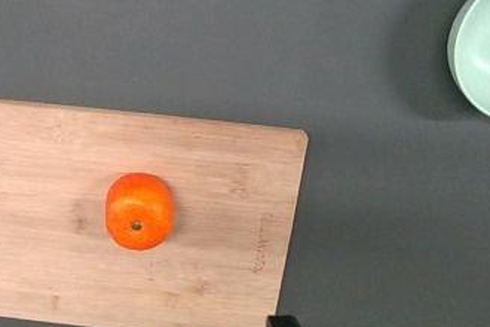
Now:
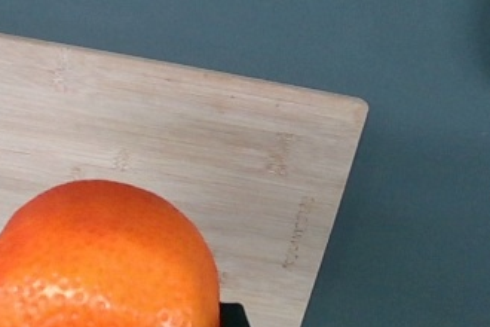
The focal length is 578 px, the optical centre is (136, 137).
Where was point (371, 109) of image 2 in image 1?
[310, 138]
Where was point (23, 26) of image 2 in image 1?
[25, 93]
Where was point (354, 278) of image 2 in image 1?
[314, 277]
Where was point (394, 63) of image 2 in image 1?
[325, 100]
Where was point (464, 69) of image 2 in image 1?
[381, 100]
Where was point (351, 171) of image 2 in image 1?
[301, 189]
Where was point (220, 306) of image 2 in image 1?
on the gripper
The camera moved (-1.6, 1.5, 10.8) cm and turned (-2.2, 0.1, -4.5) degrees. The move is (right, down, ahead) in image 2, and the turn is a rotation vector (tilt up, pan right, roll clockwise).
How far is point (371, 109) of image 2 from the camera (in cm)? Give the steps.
In image 1: (310, 138)
Lens distortion: small
Without the rotation = (310, 138) rotated by (2.2, -0.1, 4.5) degrees = (309, 129)
Disparity in x = 309 - 371 = -62 px
Pixels from centre = 309 - 136 = 173 px
Depth = (focal length * move right - pixels from centre * move ahead) / disparity = (578 * (-1.6) - 173 * 10.8) / (-62) = (-924.8 - 1868.4) / (-62) = -2793.2 / (-62) = 45.1 cm
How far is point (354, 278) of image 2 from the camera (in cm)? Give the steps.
In image 1: (314, 277)
Lens distortion: small
Without the rotation = (314, 277) rotated by (2.2, -0.1, 4.5) degrees = (301, 267)
Disparity in x = 301 - 354 = -53 px
Pixels from centre = 301 - 136 = 165 px
Depth = (focal length * move right - pixels from centre * move ahead) / disparity = (578 * (-1.6) - 165 * 10.8) / (-53) = (-924.8 - 1782) / (-53) = -2706.8 / (-53) = 51.1 cm
